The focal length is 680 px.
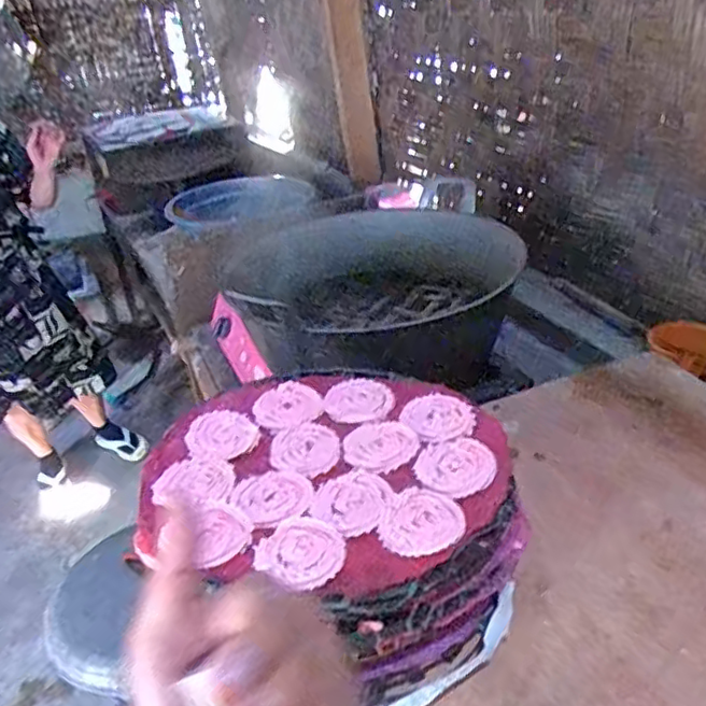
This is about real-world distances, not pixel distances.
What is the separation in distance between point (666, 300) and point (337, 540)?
0.79 metres

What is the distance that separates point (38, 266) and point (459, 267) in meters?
1.54

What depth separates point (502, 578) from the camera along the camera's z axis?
1.937 feet

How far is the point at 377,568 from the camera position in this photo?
1.756ft

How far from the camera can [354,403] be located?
2.463 ft

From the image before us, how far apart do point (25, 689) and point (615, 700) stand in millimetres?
1521

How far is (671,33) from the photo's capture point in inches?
38.66

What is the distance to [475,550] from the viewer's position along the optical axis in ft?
1.86

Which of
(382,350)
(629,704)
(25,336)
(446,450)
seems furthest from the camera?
(25,336)

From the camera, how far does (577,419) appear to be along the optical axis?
0.85 meters

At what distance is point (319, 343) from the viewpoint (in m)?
0.90

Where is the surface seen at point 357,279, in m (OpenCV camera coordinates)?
(0.008, -0.127, 1.174)

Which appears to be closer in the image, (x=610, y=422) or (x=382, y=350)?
(x=610, y=422)

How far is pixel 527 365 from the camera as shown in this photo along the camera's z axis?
1.11 m

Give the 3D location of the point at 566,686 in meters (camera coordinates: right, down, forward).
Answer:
(0.176, 0.274, 0.558)

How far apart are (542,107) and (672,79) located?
13.58 inches

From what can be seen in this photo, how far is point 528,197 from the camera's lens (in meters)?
1.47

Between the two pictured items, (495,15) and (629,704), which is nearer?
(629,704)

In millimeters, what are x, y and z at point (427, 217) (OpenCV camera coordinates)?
(131, -236, 1190)

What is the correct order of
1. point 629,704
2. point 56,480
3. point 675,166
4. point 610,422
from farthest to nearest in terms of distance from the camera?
1. point 56,480
2. point 675,166
3. point 610,422
4. point 629,704

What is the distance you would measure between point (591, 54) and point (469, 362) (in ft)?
1.93

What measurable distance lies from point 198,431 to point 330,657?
0.50 m

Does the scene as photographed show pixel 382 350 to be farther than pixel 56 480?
No
